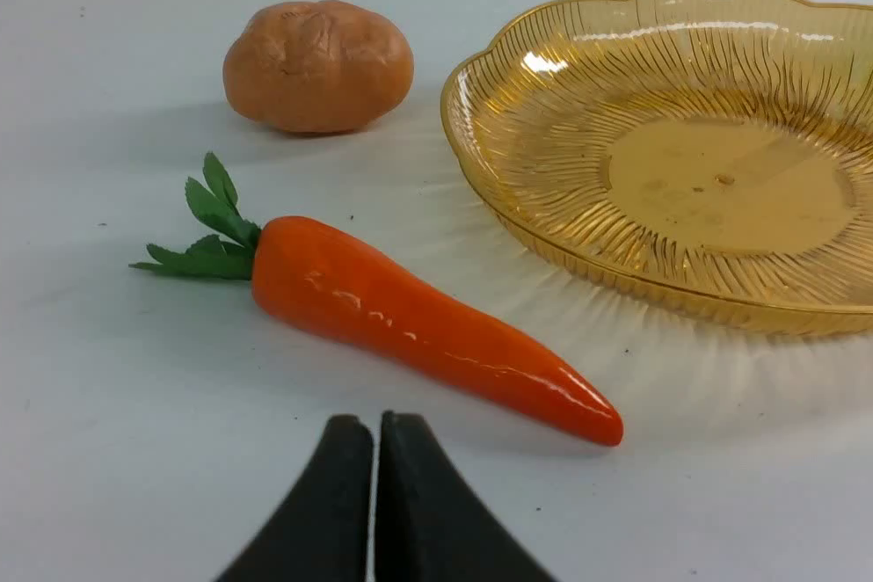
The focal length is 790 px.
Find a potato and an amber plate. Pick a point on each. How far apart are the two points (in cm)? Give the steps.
Potato: pixel (320, 55), depth ≈ 36.9 cm
Amber plate: pixel (680, 119), depth ≈ 39.4 cm
Offset in the image plane ≈ 17.8 cm
Depth offset = 39.4 − 36.9 = 2.5 cm
Distance = √(offset in the image plane² + depth offset²) = √(17.8² + 2.5²) = 18.0 cm
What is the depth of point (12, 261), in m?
0.340
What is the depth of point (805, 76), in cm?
39.7
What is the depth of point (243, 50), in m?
0.378
